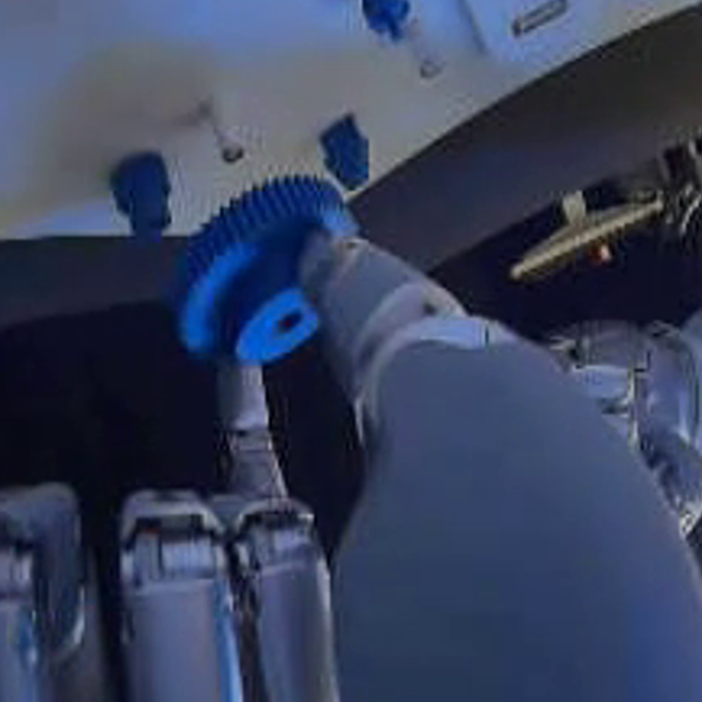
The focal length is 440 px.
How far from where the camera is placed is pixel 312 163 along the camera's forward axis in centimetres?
22.6

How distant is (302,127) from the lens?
0.193m

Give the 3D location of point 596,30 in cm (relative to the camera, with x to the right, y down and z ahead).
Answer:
(12.0, -13.3, 18.2)

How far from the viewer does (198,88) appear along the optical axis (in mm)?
138

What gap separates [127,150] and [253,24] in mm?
59

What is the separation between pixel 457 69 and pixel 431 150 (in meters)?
0.087

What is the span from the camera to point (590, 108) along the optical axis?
29.2cm

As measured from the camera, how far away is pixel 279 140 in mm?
193

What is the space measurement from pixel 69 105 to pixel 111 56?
0.019m

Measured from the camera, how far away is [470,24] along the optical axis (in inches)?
6.39

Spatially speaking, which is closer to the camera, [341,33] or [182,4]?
[182,4]

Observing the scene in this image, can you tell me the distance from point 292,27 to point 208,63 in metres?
0.028

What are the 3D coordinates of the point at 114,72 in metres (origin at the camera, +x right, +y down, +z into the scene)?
(-0.068, -0.068, 0.111)

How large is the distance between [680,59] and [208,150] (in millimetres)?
313

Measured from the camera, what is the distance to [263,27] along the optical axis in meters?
0.127

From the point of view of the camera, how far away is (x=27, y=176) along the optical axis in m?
0.123

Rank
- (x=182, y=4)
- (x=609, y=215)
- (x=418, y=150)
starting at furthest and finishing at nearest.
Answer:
(x=609, y=215)
(x=418, y=150)
(x=182, y=4)

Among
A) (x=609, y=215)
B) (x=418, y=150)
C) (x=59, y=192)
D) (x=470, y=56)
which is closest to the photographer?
(x=59, y=192)

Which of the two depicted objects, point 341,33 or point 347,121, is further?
point 347,121

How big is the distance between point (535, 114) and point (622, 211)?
1316 millimetres

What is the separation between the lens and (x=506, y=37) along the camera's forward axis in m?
0.166

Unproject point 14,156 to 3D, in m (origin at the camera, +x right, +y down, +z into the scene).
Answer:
(-0.105, -0.054, 0.112)

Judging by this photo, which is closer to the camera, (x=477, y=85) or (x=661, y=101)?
(x=477, y=85)
